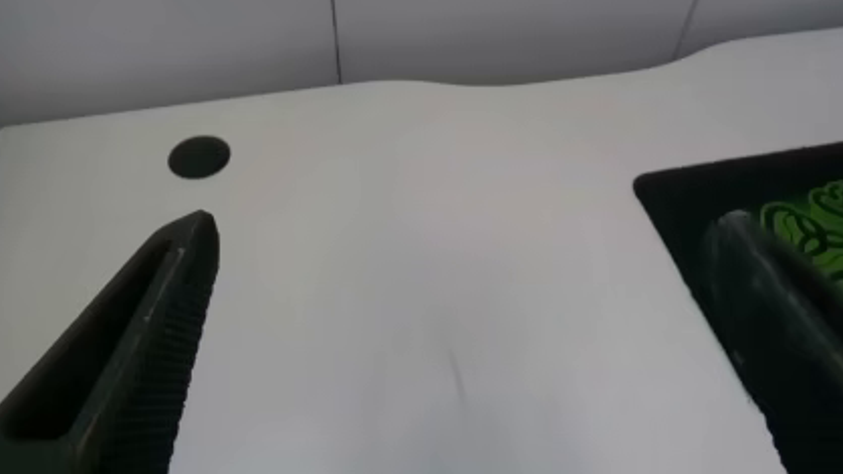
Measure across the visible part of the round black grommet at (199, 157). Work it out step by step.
Real size ≈ 5.5 cm
Edge pixels: (170, 157), (228, 157)
Size in pixels = 228 - 170 = 58 px
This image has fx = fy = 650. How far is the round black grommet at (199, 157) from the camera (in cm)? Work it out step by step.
Distance = focal length * real size / size in pixels = 650 * 5.5 / 58 = 61.6 cm
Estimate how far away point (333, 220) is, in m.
0.58
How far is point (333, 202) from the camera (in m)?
0.59
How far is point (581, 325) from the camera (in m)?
0.52
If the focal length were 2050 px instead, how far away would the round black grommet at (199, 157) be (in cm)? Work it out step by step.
Distance = focal length * real size / size in pixels = 2050 * 5.5 / 58 = 194.4 cm
